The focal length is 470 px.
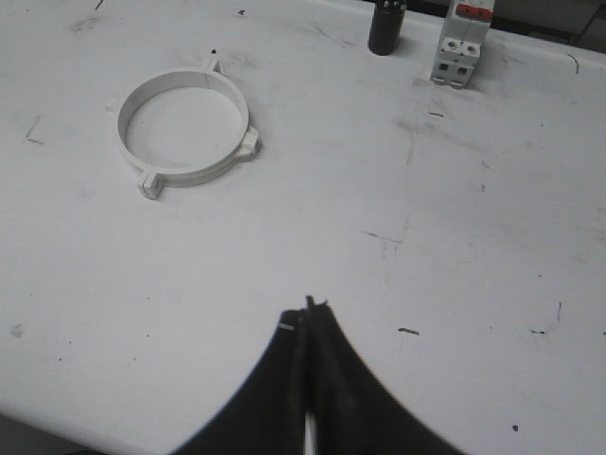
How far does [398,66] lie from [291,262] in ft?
0.790

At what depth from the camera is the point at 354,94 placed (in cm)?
46.2

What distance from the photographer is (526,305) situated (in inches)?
14.42

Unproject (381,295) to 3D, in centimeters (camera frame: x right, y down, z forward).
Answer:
(6.4, 6.2, 36.7)

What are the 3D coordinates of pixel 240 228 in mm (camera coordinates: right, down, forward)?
(-50, 10, 392)

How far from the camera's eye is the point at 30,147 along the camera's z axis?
0.425 meters

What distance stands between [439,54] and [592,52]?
0.186 metres

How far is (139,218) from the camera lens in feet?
1.293

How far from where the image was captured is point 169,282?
14.51 inches

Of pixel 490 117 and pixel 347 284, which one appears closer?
pixel 347 284

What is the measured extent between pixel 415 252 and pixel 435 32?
26.0 cm

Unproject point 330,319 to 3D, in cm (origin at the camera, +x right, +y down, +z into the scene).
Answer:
(0.7, 2.3, 10.3)

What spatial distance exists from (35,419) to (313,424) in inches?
12.05

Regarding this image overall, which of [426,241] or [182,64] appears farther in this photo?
[182,64]

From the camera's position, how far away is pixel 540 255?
38.6 centimetres

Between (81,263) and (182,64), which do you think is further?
(182,64)

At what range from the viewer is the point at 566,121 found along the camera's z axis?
1.479 feet

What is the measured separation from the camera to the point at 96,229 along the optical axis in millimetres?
388

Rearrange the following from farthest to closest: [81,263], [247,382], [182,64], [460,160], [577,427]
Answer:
[182,64] > [460,160] > [81,263] > [577,427] > [247,382]

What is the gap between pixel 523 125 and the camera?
44.8 cm

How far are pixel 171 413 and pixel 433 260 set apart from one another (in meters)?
0.229

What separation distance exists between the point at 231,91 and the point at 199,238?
0.481 ft

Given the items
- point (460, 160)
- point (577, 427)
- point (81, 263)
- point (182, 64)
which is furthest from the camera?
point (182, 64)
